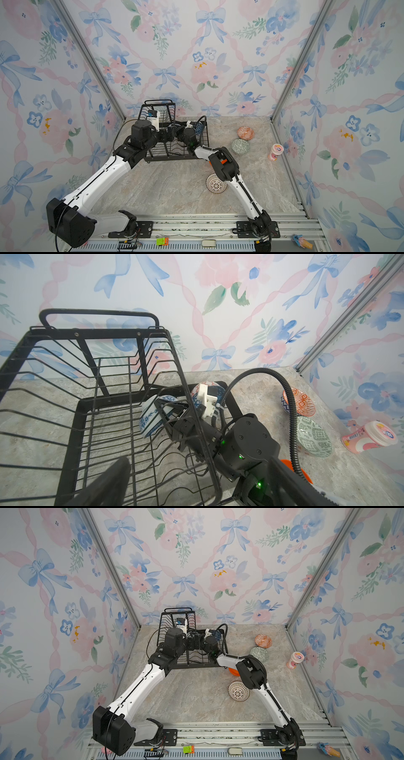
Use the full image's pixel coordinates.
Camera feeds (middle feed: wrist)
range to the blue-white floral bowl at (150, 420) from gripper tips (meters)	0.236
